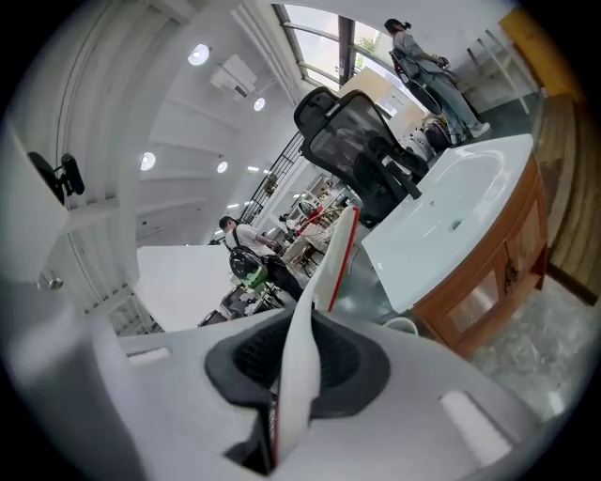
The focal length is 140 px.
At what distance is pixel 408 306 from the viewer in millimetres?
258

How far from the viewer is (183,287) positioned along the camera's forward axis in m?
2.434

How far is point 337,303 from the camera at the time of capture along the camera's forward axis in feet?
4.421

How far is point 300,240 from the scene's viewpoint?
2202 millimetres

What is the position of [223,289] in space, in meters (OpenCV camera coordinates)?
(-1.977, 1.273, 3.212)

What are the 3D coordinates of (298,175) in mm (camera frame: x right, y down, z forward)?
(-162, -2701, 5618)

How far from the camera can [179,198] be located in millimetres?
4280

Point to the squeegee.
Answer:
[317,301]

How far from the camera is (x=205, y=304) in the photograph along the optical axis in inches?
98.73

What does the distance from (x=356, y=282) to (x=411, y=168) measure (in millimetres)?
1115

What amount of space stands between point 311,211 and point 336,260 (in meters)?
2.989

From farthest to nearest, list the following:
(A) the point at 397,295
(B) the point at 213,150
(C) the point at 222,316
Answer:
(B) the point at 213,150
(C) the point at 222,316
(A) the point at 397,295

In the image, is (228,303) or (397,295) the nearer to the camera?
(397,295)

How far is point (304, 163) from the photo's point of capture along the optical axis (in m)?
5.430

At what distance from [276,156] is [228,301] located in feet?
21.123

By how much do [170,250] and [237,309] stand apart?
2528mm

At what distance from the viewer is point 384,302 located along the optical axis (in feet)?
2.894

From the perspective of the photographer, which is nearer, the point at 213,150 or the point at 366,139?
the point at 366,139
